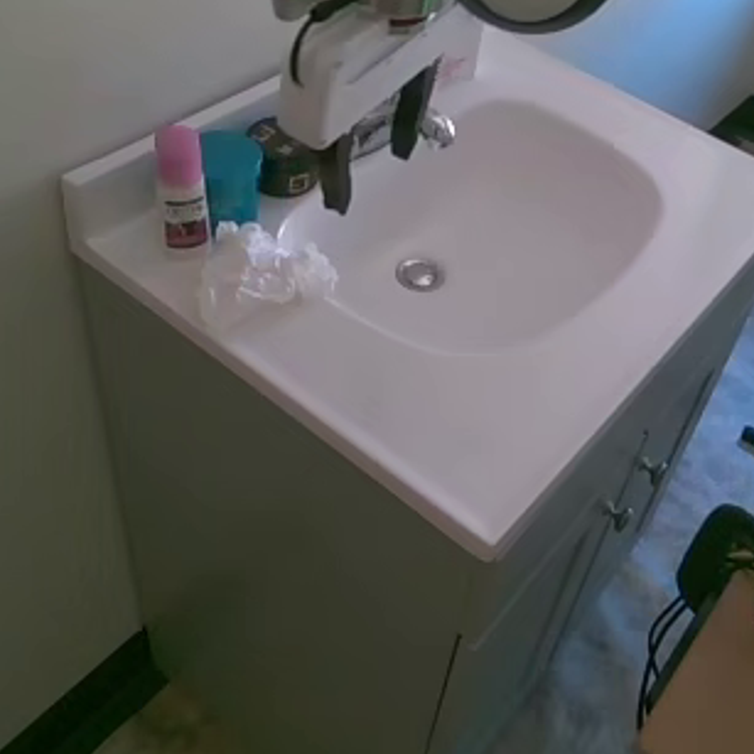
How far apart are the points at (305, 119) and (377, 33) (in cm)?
7.3
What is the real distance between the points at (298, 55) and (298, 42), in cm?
0.8
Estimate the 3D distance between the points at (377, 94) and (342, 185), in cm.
7.9
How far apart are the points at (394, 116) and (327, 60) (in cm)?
18.4
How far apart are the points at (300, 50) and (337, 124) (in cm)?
6.7
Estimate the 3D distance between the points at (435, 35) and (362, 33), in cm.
10.8
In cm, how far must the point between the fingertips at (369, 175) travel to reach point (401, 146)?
4.0
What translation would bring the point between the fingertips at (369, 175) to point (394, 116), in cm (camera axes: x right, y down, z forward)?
1.9, -4.8, 0.4
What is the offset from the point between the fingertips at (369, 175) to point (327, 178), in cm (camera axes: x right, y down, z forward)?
-2.6, 0.8, -5.5
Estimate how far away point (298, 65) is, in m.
0.593
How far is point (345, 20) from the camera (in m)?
0.612
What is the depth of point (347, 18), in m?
0.614
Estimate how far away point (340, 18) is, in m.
0.607
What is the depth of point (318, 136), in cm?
62.7
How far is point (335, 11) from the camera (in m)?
0.596
